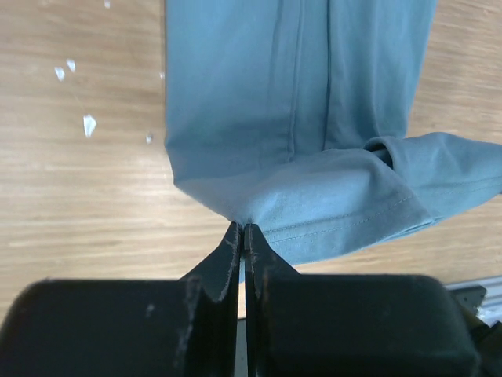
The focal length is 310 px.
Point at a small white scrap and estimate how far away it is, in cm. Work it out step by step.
Pixel: (89, 122)
Endpoints: (89, 114), (89, 137)
Apparent span = 137 - 114 = 23 px
Physical span: about 1.8 cm
Distance = focal length * physical span / apparent span = 310 * 1.8 / 23 = 24.3 cm
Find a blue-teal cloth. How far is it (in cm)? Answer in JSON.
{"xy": [292, 92], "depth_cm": 28.9}
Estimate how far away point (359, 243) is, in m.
0.186
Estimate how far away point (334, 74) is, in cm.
29.4
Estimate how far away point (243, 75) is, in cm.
26.9
